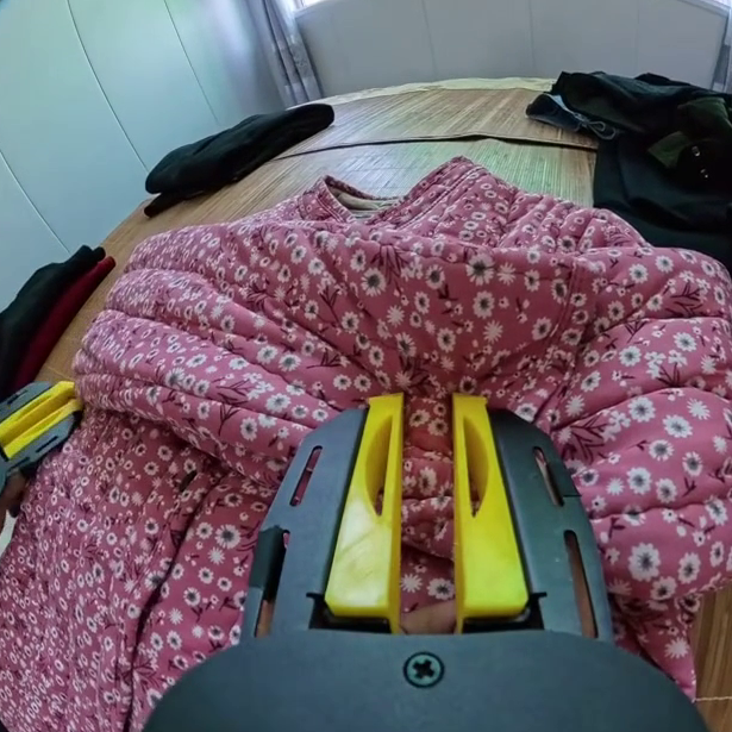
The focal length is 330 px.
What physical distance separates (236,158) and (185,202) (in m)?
0.211

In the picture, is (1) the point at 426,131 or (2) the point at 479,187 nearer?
(2) the point at 479,187

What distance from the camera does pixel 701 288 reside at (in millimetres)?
125

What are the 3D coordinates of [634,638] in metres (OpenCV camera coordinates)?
(0.116, 0.119, 0.080)

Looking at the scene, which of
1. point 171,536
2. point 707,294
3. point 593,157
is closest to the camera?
point 707,294

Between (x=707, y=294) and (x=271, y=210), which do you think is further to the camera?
(x=271, y=210)

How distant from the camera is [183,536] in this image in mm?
183

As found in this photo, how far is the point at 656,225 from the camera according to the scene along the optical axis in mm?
255

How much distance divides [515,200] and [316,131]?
854 mm

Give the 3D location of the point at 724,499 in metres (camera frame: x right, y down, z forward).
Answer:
(0.140, 0.047, 0.072)

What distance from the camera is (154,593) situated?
161mm

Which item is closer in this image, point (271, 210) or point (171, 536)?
point (171, 536)

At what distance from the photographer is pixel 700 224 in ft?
0.724

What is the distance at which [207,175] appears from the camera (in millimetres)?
774

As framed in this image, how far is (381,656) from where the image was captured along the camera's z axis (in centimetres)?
4.0

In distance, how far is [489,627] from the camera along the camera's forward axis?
5.0 centimetres

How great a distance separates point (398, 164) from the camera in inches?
20.36

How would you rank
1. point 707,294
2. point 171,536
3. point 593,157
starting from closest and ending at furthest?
point 707,294 → point 171,536 → point 593,157

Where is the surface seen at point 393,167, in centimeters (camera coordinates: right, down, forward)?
(3.2, -33.4, 51.4)

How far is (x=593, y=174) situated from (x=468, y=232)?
0.309m

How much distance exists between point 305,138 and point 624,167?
824 millimetres

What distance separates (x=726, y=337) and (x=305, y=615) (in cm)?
21.3

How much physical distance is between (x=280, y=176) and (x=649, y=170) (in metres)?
0.672
